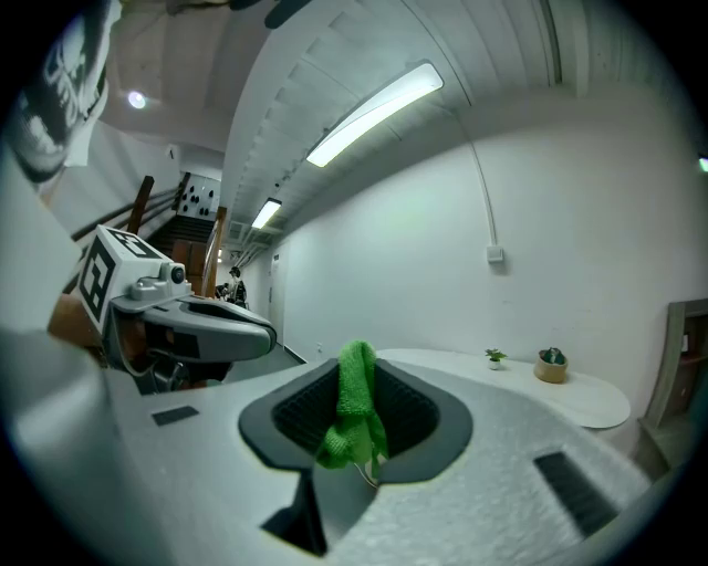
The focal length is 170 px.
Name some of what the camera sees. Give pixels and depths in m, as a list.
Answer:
- green cloth (356, 408): 0.081 m

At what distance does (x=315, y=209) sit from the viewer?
2.438 m

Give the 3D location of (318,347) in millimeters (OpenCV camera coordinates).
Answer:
(-490, 900, 2011)

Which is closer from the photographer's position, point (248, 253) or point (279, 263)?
point (279, 263)

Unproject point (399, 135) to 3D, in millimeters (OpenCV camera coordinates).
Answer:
(430, -1406, 1319)

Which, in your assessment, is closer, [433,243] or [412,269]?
[433,243]

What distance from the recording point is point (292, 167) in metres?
1.850

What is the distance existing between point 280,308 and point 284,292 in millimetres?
391

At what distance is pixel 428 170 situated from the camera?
1.117 meters

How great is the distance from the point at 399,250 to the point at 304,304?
1.664 m

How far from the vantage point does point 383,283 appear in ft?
4.509

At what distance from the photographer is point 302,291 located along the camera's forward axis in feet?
8.044

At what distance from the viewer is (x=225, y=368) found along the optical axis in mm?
120

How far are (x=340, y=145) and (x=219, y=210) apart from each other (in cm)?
241.6

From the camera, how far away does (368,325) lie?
1.442 meters

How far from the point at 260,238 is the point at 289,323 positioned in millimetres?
2631

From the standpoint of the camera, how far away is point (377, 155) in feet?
5.096

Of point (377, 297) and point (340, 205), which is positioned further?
point (340, 205)
